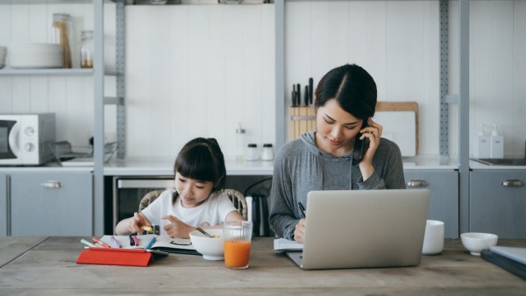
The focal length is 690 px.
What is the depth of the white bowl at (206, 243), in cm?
200.4
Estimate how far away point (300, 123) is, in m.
4.047
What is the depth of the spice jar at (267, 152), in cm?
407.8
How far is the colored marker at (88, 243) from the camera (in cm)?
217.1
